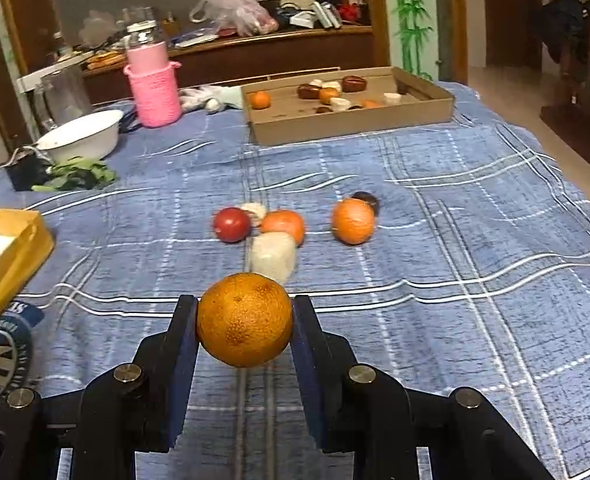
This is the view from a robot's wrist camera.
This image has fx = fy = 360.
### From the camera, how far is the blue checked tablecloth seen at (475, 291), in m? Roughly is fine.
The blue checked tablecloth seen at (475, 291) sits about 0.23 m away.

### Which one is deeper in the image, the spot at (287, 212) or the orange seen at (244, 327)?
Probably the spot at (287, 212).

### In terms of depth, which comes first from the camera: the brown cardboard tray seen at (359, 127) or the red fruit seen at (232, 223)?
The red fruit, it seems.

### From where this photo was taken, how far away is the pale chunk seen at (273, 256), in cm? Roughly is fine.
The camera is 24 cm from the pale chunk seen at (273, 256).

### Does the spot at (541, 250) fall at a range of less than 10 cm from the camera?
nope

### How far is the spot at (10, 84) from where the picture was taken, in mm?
Roughly 1061 mm from the viewpoint.

